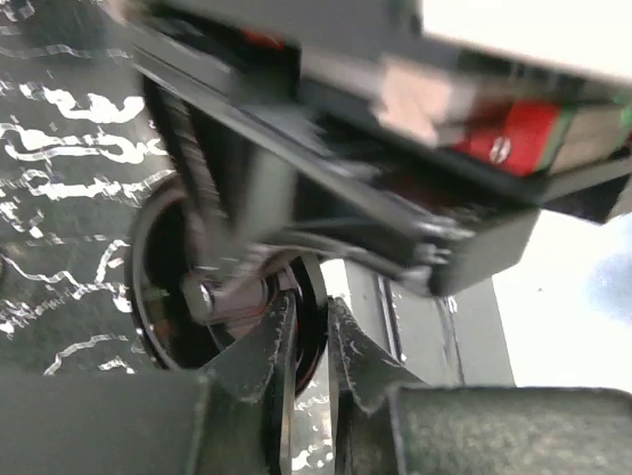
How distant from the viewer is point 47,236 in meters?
0.360

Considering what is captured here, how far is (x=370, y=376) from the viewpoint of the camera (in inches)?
3.18

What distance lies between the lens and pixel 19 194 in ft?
1.186

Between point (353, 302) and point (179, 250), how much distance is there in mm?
274

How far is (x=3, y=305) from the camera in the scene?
0.340 meters

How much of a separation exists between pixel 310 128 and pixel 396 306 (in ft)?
1.242

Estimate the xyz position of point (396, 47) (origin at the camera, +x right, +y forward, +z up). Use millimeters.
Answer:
(9, 48, 20)

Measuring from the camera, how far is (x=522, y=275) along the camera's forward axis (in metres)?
0.478

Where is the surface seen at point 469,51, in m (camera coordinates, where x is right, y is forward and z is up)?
(0.015, 0.045, 0.019)

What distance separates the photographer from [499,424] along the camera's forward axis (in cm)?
3.2

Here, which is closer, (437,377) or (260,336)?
(260,336)

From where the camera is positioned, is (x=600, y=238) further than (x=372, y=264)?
Yes

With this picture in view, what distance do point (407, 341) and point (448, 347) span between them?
0.044 m

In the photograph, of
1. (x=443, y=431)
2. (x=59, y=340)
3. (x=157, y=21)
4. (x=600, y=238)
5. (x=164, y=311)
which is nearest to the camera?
(x=443, y=431)

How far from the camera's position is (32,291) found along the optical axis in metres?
0.348

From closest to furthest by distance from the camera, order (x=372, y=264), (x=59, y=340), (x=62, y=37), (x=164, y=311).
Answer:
(x=372, y=264) → (x=164, y=311) → (x=59, y=340) → (x=62, y=37)

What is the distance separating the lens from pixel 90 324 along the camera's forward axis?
354 millimetres

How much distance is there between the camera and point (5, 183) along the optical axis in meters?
0.360

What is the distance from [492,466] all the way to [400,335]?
0.409 metres

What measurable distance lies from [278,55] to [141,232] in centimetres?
10.5

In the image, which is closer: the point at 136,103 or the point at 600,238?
the point at 136,103

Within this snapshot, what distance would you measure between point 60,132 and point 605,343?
23.36 inches

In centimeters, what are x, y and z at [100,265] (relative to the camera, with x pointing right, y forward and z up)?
(-17.7, 36.6, -2.4)
